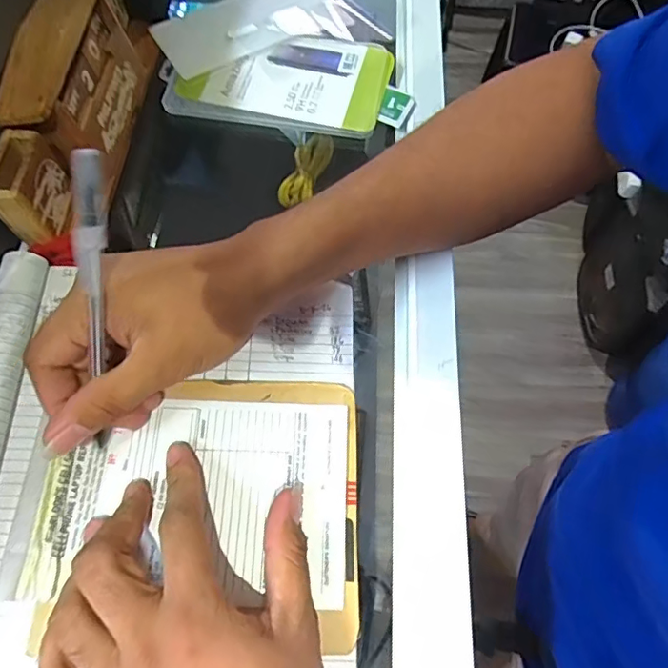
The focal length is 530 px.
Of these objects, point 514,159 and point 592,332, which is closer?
point 514,159

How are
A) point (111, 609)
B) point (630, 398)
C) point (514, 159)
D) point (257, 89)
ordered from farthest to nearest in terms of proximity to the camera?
point (630, 398) > point (257, 89) > point (514, 159) > point (111, 609)

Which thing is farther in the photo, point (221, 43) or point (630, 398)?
point (630, 398)

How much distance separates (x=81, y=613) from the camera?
0.22 meters

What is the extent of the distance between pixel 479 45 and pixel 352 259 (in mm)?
2075

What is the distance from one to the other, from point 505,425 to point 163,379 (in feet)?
4.11

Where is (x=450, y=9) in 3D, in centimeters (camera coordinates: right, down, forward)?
(46.7, -130.7, 214.9)

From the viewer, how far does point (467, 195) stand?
0.31 m

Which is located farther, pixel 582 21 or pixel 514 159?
pixel 582 21

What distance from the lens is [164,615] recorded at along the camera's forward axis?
0.22 metres

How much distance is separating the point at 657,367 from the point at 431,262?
110.2 cm

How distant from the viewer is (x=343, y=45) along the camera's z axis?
0.44m

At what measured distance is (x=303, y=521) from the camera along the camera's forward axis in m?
0.28

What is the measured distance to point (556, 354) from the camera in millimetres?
1478

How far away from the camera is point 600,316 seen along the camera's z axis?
56.92 inches

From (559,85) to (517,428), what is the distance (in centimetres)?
118.8

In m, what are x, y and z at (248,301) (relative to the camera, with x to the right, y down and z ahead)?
(-0.044, -0.017, 0.277)

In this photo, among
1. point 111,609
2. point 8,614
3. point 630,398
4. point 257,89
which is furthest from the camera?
point 630,398

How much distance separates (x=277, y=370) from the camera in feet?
1.05

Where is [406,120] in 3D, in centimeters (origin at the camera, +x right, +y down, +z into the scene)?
(5.6, -16.6, 41.6)

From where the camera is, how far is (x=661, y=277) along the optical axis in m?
1.16

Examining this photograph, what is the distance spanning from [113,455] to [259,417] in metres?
0.08

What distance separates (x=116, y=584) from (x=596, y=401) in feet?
4.66
